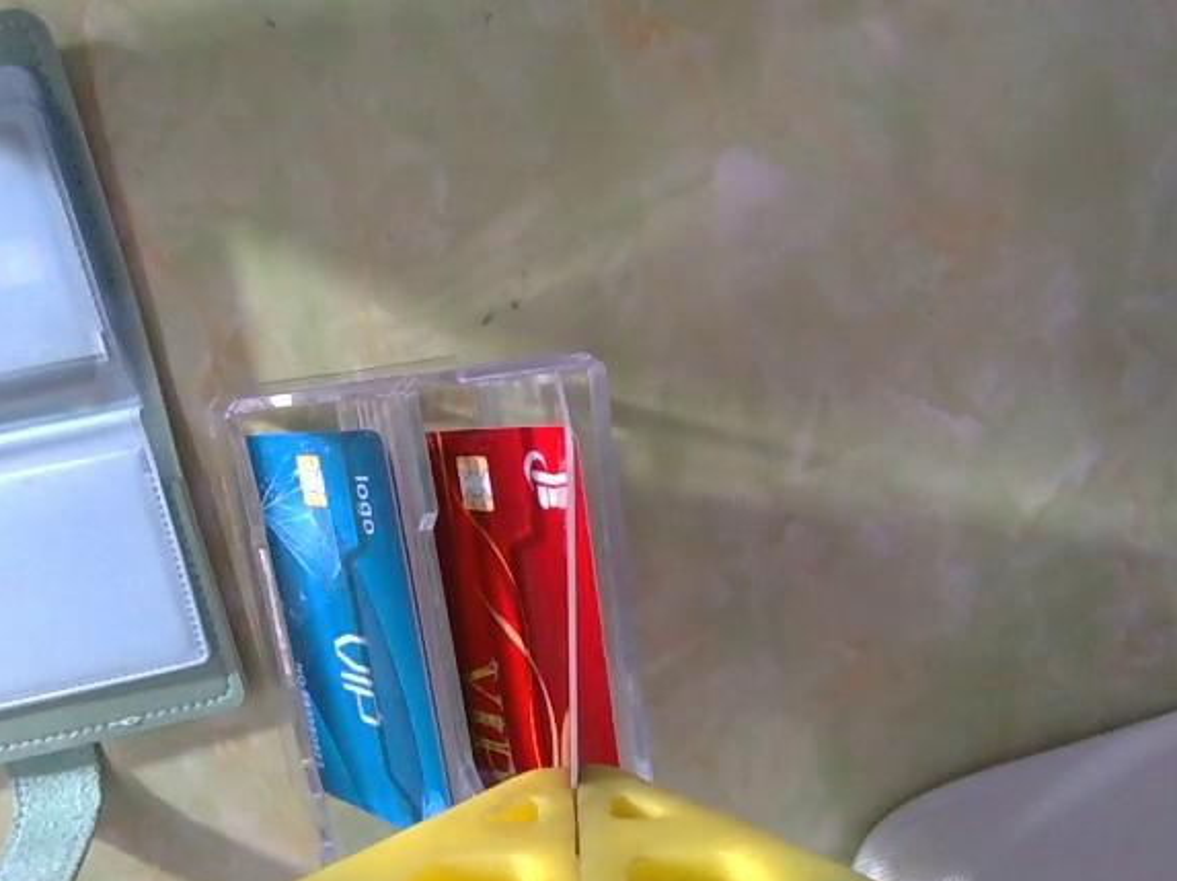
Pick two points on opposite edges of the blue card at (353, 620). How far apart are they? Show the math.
True size ≈ 8.6 cm
Opposite edges: (314, 433), (395, 821)
Size in the image = √((395 − 314)² + (821 − 433)²) = 396 px
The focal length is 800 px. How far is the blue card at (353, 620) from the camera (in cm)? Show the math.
Distance from the camera = focal length × true size ÷ size in the image = 800 × 8.6 ÷ 396 = 17.4 cm
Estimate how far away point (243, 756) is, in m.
0.20
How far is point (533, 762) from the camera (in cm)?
16.3
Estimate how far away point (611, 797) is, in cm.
8.1
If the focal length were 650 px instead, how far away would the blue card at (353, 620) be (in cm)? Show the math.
Distance from the camera = focal length × true size ÷ size in the image = 650 × 8.6 ÷ 396 = 14.1 cm
